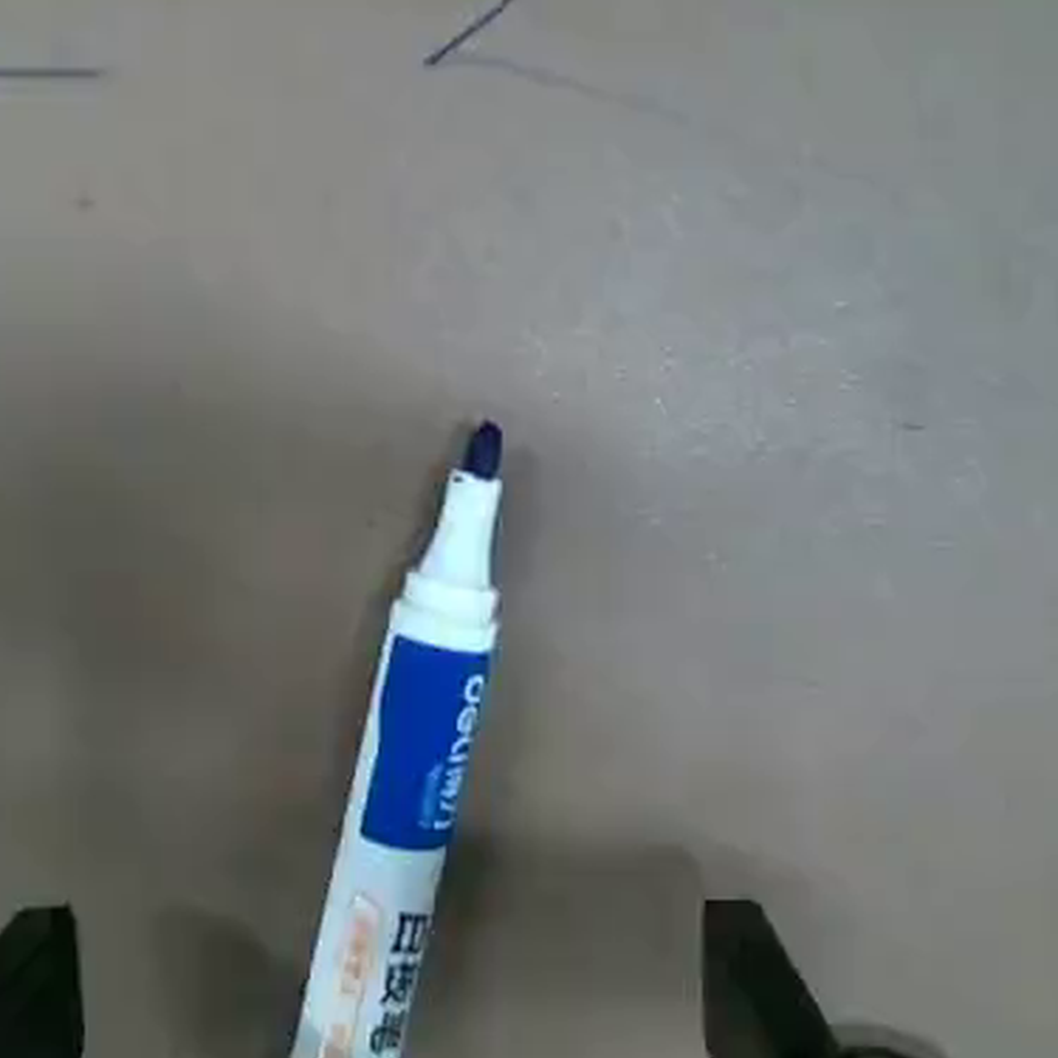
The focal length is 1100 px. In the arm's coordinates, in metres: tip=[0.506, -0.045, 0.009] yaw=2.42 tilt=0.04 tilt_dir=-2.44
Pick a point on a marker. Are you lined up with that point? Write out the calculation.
Marker: pixel (396, 785)
Where the gripper would land: (400, 915)
Offset right in the image: about 0.000 m
Offset up in the image: about 0.021 m
Image right, in the arm's axes = (cos(yaw), sin(yaw)) = (cos(2.42), sin(2.42)) = (-0.751, 0.661)
Image up, in the arm's axes = (-sin(yaw), cos(yaw)) = (-0.661, -0.751)
Move = offset right * image right + offset up * image up = 0.000 * (-0.751, 0.661) + 0.021 * (-0.661, -0.751) = (-0.014, -0.016) m
Goal = tip + move = (0.506, -0.045) + (-0.014, -0.016) = (0.492, -0.061) m
Length of the move = sqrt((-0.014)^2 + (-0.016)^2) = 0.021 m
Lined up (within 0.02 m)? 0.021 >= 0.02, so no
